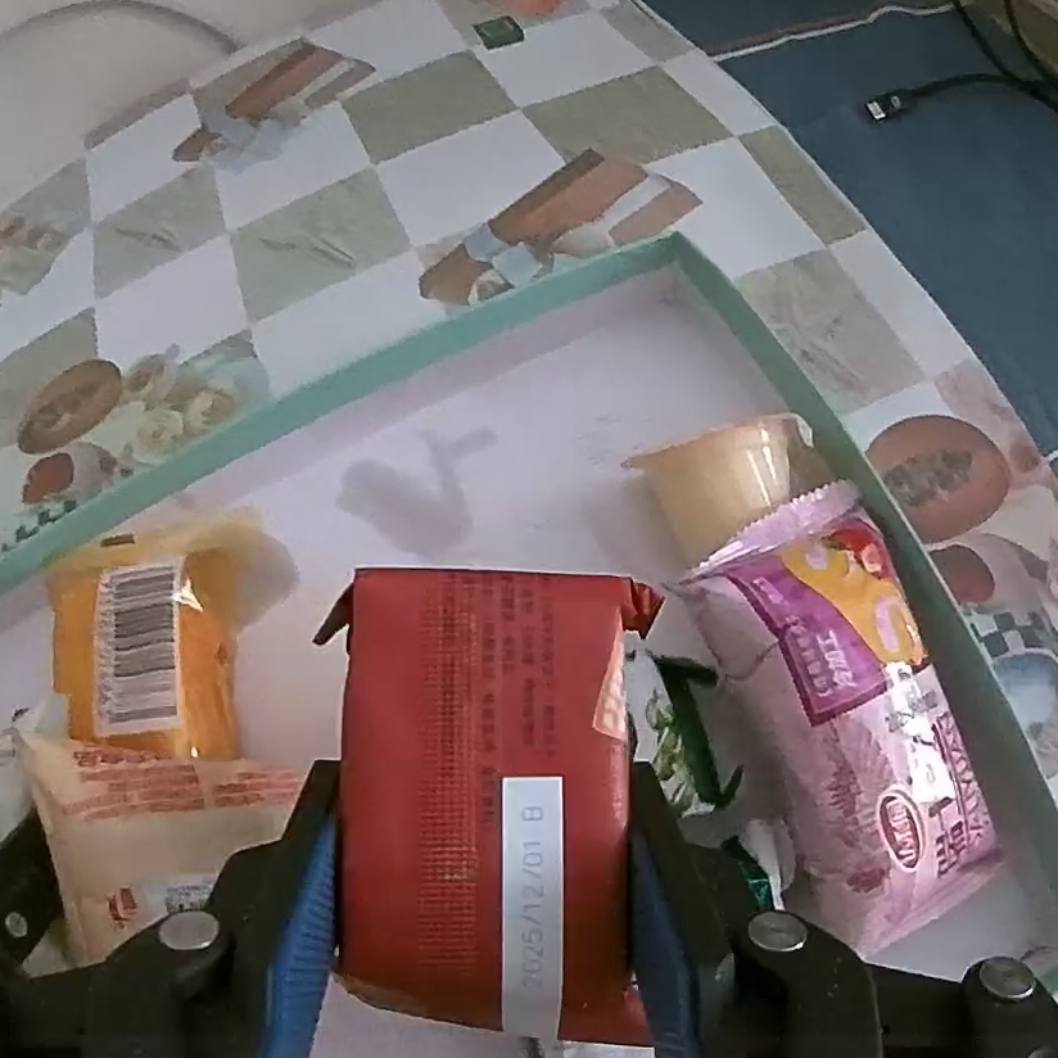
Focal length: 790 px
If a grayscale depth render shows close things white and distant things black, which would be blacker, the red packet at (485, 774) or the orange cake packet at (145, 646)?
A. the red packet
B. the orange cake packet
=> B
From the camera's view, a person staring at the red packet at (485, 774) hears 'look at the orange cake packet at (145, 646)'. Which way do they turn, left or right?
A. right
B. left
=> B
